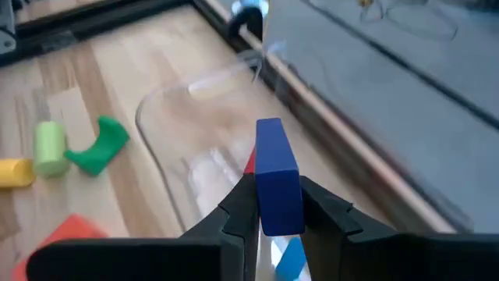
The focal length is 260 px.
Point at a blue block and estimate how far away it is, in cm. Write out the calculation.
Pixel: (276, 175)
Opposite edges: (256, 179), (298, 174)
Size in the image = √((298 − 256)² + (179 − 174)²) = 42 px
True size ≈ 1.5 cm
Distance = focal length × true size ÷ size in the image = 260 × 1.5 ÷ 42 = 9.3 cm
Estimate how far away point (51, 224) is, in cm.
25.8
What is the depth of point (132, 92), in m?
0.36
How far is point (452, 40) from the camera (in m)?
1.65
